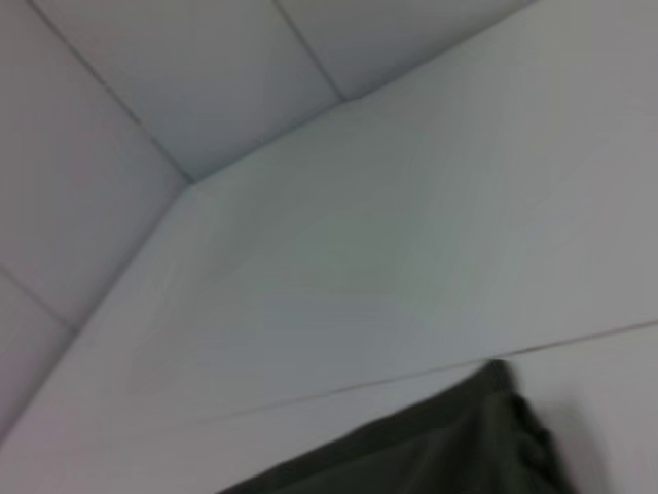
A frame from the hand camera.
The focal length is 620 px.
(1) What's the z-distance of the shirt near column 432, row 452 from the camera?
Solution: I'd say 34.7 cm.
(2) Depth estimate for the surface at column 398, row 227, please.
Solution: Its depth is about 56.9 cm.
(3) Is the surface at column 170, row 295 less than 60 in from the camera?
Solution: yes
